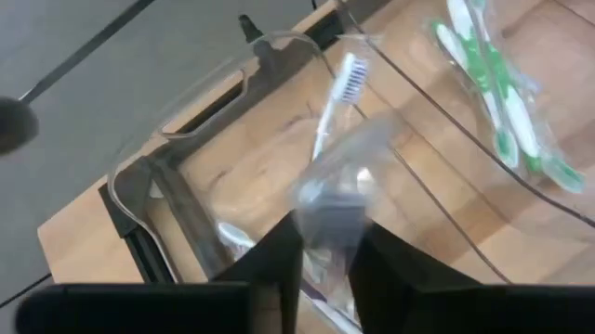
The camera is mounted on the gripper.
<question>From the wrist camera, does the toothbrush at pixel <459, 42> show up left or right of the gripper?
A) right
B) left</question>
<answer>A</answer>
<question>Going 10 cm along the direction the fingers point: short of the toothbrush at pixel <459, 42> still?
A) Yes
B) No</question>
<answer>A</answer>
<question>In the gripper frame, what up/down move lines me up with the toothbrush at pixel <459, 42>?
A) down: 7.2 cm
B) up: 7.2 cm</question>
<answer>B</answer>
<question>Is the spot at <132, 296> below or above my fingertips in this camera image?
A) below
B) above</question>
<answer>A</answer>
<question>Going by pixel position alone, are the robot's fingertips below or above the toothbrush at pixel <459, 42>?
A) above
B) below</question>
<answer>B</answer>
